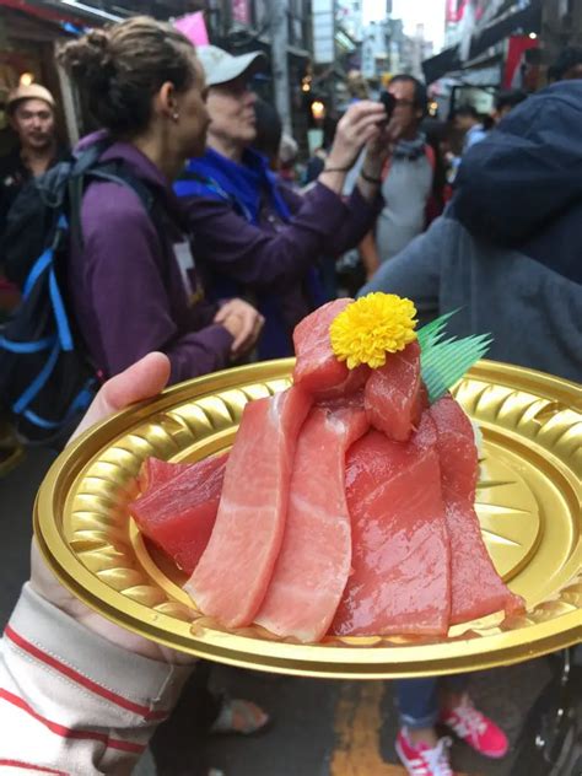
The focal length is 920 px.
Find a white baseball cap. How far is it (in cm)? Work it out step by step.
Pixel: (227, 64)
Opposite edges: (201, 64), (265, 64)
Span in the image = 265 - 201 = 64 px
Actual span ≈ 22.0 cm
Distance from the camera = focal length · actual span / span in the image = 920 · 22.0 / 64 = 316.2 cm
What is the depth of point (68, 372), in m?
2.58
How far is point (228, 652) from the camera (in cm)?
123.5
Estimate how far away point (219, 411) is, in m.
1.92
